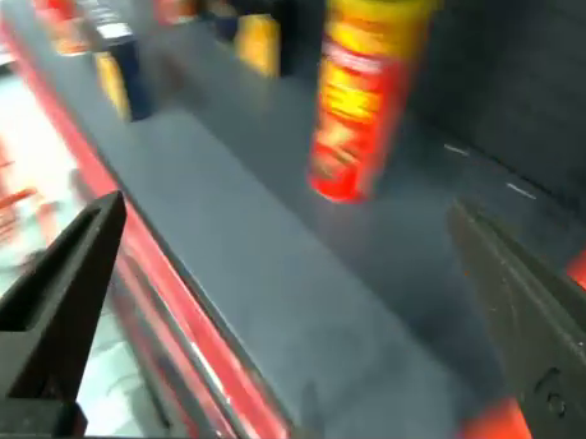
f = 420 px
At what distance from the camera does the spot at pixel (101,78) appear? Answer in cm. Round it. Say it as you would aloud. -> Fifty-six centimetres.
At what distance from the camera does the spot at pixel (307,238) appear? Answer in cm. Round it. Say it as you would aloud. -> Forty-three centimetres.
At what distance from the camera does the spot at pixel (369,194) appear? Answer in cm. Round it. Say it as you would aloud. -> Forty-seven centimetres.
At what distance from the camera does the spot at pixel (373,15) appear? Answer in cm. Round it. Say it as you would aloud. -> Thirty-one centimetres.
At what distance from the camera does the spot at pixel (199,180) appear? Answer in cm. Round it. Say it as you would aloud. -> Forty-seven centimetres.
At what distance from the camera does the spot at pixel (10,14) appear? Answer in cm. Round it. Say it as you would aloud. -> Seventy-one centimetres.
